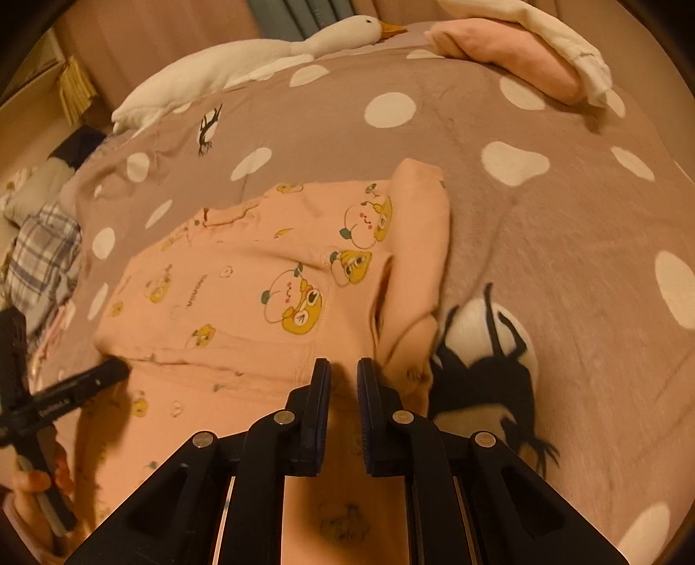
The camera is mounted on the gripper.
Operator: Which object lies further away from the lens, point x=438, y=181 or point x=468, y=119?
Robot: point x=468, y=119
Operator: What is the distance between the camera and point x=145, y=213? Measure in cm. Leave out the unit.
Robot: 38.2
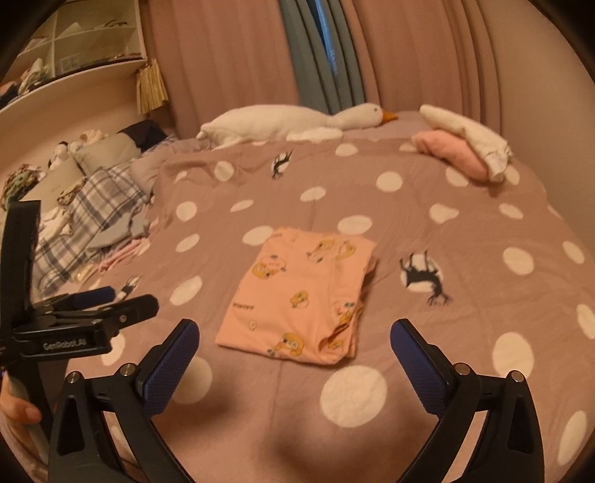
Operator: Which object lies further away from the lens, point x=144, y=237 or point x=344, y=86?
Robot: point x=344, y=86
Operator: What is the distance between the camera and point x=121, y=271? Measure in cm. Leave out the unit.
Robot: 48.8
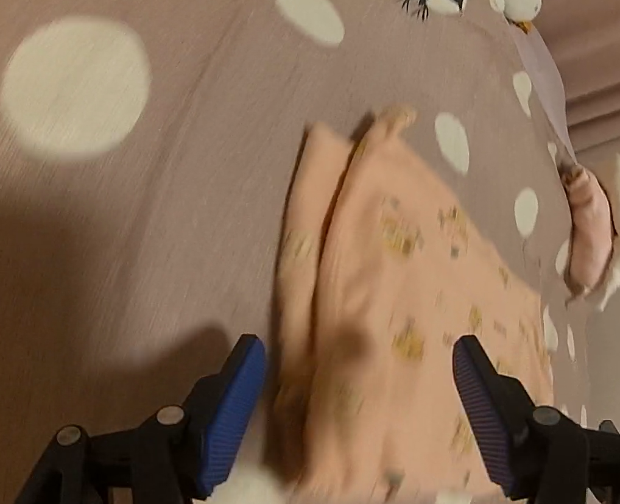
Operator: Which object lies further away from the lens, point x=295, y=196 or point x=425, y=119?
Robot: point x=425, y=119
Operator: What is the distance between the camera and point x=396, y=386? Measure in cm. Leave out the unit.
Robot: 18.1
